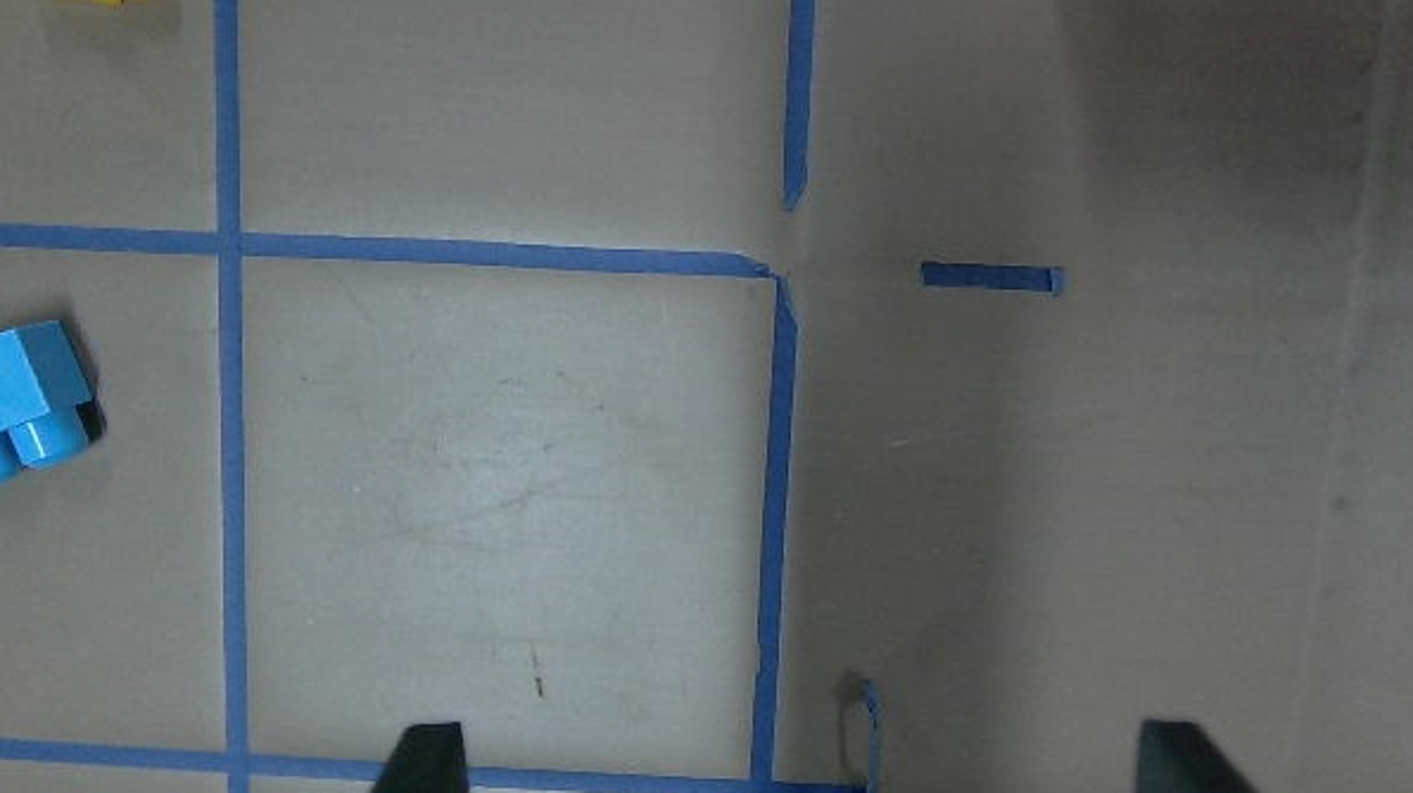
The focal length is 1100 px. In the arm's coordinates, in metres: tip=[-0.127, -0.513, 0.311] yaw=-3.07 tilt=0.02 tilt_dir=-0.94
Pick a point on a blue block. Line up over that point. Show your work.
Blue block: pixel (22, 385)
Where the gripper would land: (766, 407)
Gap right in the image ≈ -0.306 m
Gap up in the image ≈ 0.020 m
Image right, in the arm's axes = (cos(yaw), sin(yaw)) = (cos(-3.07), sin(-3.07)) = (-0.997, -0.072)
Image up, in the arm's axes = (-sin(yaw), cos(yaw)) = (0.072, -0.997)
Move = gap right * image right + gap up * image up = -0.306 * (-0.997, -0.072) + 0.020 * (0.072, -0.997) = (0.307, 0.002) m
Target = tip + move = (-0.127, -0.513) + (0.307, 0.002) = (0.180, -0.511) m
Length of the move = sqrt(0.307^2 + 0.002^2) = 0.307 m
Already lined up (within 0.02 m)? 0.307 >= 0.02, so no
